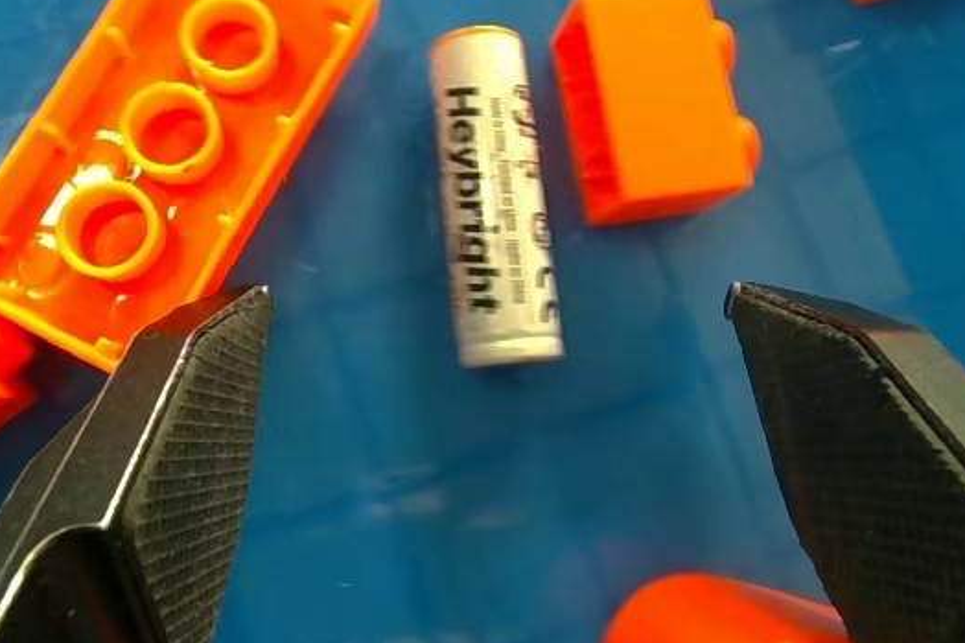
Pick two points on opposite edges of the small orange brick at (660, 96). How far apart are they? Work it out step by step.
Actual span ≈ 2.4 cm
Edge pixels: (568, 116), (732, 82)
Span in the image = sqrt((732 - 568)^2 + (116 - 82)^2) = 167 px
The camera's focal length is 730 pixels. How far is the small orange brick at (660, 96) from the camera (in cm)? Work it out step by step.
Distance = focal length * actual span / span in the image = 730 * 2.4 / 167 = 10.5 cm
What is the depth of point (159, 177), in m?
0.10
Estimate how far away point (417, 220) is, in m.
0.12
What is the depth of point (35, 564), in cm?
5.5
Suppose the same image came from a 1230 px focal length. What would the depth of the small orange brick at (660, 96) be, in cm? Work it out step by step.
Distance = focal length * actual span / span in the image = 1230 * 2.4 / 167 = 17.7 cm
